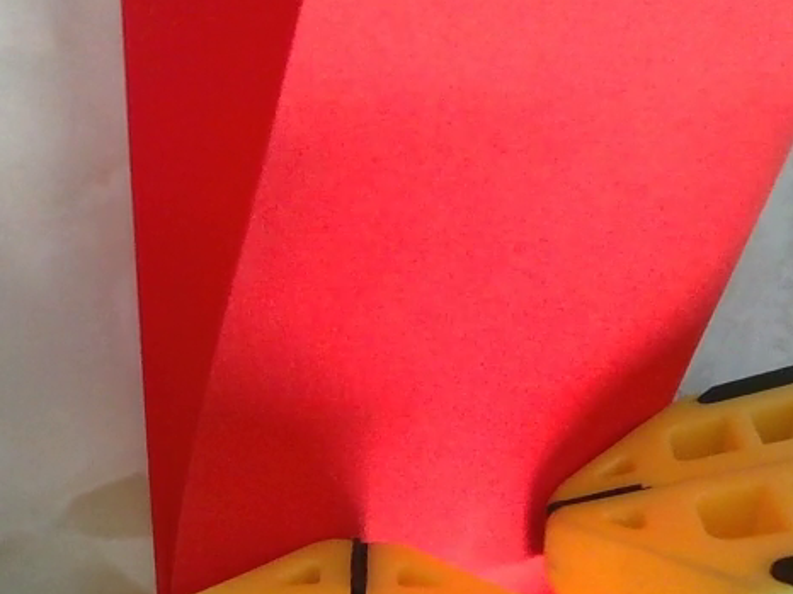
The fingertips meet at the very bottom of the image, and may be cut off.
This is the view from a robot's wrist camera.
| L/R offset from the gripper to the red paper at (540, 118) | Right: 0.020 metres |
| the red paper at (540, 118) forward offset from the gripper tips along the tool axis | 0.008 metres |
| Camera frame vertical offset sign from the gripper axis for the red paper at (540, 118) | Up |
